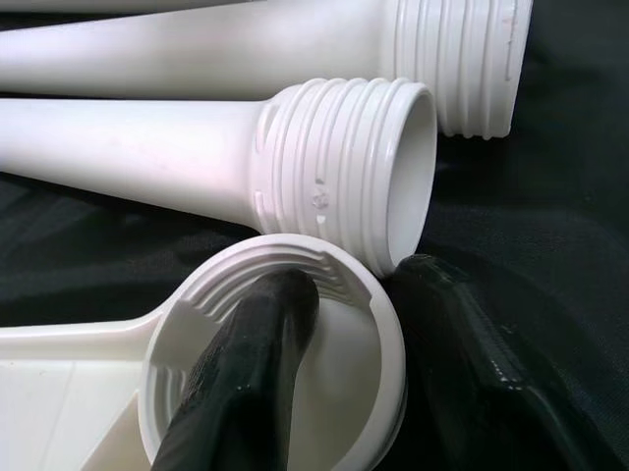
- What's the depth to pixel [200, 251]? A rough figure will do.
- 5in
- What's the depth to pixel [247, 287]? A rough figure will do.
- 4in
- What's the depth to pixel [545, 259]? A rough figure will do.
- 4in
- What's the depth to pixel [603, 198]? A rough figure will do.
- 4in
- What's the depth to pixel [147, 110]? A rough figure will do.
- 4in
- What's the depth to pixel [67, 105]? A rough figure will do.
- 5in
